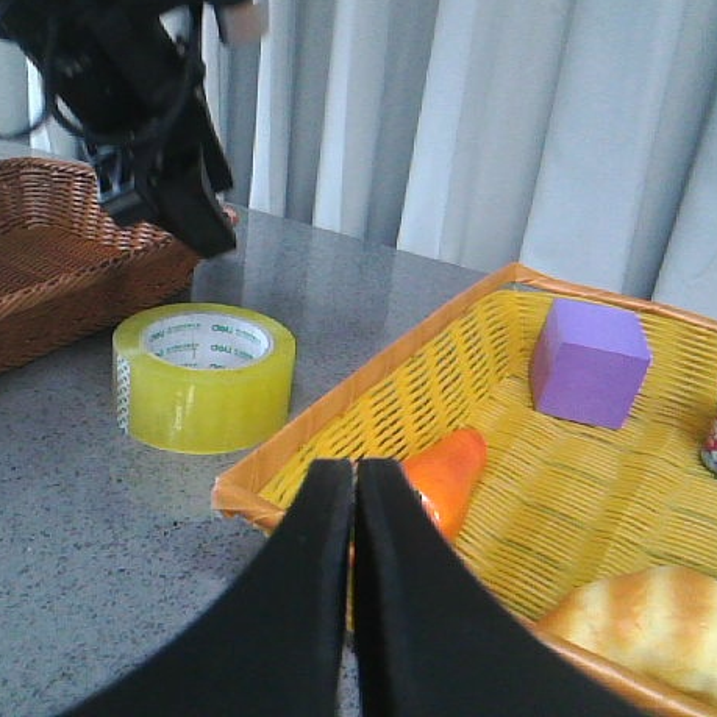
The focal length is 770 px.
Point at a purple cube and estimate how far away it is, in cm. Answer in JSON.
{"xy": [589, 364], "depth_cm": 49.3}
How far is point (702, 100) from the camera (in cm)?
69.7
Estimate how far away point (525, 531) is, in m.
0.410
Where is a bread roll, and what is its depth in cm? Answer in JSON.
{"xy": [674, 624], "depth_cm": 29.7}
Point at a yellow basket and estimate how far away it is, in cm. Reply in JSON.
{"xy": [575, 505], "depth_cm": 43.7}
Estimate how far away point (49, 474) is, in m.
0.413
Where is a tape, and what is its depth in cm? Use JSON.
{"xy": [177, 349], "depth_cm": 51.0}
